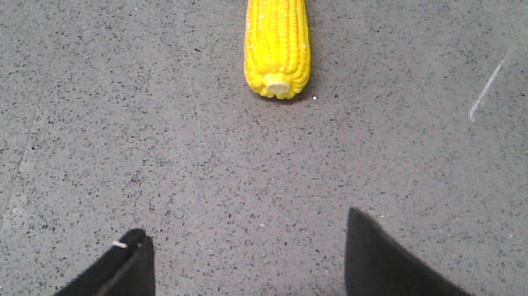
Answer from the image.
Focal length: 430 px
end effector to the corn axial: 10 inches
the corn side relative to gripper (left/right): Right
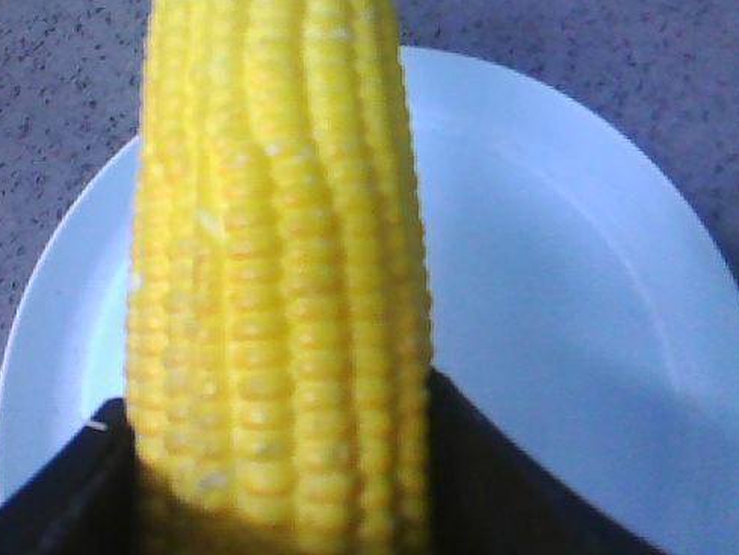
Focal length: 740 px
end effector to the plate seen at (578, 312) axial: 3 inches
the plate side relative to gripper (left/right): Right
